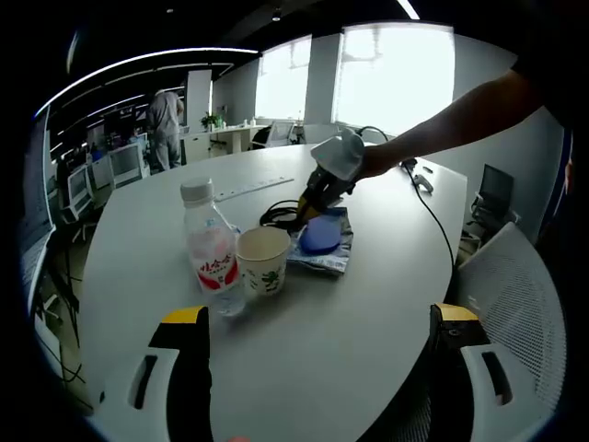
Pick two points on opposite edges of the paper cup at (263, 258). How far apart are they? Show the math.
Real size ≈ 9.5 cm
Edge pixels: (263, 226), (263, 295)
Size in the image = 295 - 226 = 69 px
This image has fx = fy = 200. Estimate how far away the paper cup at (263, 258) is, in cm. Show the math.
Distance from the camera = focal length * real size / size in the image = 200 * 9.5 / 69 = 27.5 cm
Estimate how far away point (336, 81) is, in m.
2.394
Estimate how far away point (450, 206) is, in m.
0.622
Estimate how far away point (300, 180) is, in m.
0.674
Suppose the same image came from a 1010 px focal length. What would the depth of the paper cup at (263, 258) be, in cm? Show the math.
Distance from the camera = focal length * real size / size in the image = 1010 * 9.5 / 69 = 139.1 cm
